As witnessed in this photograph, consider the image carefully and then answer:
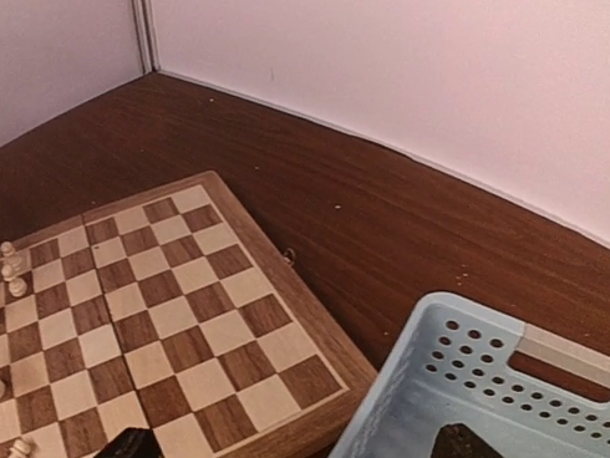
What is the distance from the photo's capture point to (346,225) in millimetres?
406

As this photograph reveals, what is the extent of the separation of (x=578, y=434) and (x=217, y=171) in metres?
0.43

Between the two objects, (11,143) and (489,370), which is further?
(11,143)

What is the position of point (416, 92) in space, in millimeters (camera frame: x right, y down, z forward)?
(136, -165, 483)

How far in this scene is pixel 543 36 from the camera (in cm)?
35.3

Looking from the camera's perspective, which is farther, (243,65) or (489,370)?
(243,65)

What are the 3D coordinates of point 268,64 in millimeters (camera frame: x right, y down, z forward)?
(-53, -246, 596)

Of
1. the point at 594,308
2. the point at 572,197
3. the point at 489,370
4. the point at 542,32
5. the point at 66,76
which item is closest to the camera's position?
the point at 489,370

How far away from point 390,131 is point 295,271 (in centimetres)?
28.9

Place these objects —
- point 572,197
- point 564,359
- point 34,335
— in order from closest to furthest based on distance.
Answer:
point 564,359, point 34,335, point 572,197

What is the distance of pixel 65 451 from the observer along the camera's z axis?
0.21m

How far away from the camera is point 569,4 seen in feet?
1.04

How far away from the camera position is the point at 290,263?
345 mm

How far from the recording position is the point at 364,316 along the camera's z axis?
0.33 metres

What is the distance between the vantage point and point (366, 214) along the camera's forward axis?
0.42 m

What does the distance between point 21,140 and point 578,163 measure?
29.79 inches

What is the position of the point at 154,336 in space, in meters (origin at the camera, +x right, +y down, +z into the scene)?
(-0.105, 0.076, 0.277)

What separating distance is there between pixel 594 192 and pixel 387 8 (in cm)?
31.9

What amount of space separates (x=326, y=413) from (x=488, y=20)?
1.320 ft

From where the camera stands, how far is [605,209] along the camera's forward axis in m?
0.40

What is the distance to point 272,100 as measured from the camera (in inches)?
25.03

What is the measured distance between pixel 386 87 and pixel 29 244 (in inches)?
17.40

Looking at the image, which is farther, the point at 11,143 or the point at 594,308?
the point at 11,143
